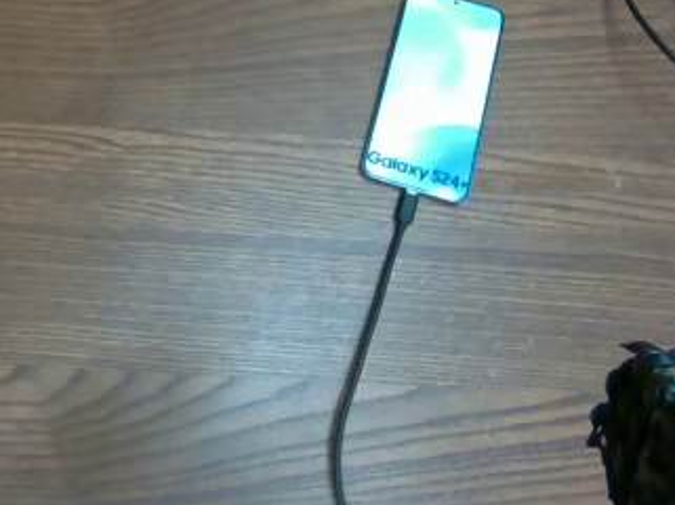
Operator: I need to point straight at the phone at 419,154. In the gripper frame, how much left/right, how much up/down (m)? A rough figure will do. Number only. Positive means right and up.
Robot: [0.13, -0.13]
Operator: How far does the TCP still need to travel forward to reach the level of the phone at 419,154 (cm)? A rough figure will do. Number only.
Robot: 36
